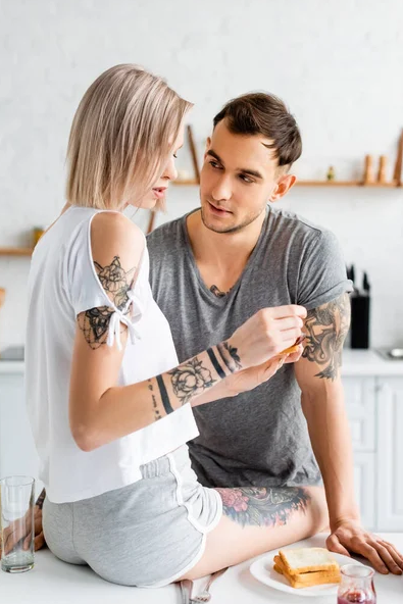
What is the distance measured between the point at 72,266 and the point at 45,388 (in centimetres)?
27

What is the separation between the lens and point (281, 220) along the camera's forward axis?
214 cm

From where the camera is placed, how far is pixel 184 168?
397 cm

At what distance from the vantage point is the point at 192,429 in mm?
1597

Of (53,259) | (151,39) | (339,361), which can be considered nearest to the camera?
(53,259)

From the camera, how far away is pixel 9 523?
1.57 metres

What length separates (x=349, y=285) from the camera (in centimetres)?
205

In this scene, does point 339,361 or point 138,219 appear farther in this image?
point 138,219

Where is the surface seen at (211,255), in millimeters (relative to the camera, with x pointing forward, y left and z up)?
(2135, -26, 120)

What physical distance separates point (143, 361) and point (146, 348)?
2 cm

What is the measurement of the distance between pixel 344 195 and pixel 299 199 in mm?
215

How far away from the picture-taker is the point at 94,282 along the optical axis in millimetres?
1352

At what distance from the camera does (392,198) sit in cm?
396

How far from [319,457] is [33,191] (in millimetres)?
2465

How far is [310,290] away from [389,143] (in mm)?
2127

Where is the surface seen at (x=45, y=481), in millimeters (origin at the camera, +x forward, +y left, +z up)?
(1565, 295, -338)

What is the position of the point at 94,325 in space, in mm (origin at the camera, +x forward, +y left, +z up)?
(1336, 173, -39)

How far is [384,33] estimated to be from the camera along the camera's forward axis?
384 cm

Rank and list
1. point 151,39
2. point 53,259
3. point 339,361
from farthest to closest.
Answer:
point 151,39 → point 339,361 → point 53,259

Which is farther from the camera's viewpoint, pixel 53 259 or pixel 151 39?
pixel 151 39

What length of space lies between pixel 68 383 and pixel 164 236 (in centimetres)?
79

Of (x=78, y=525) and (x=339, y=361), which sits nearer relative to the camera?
(x=78, y=525)

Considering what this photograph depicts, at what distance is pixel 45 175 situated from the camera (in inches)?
157
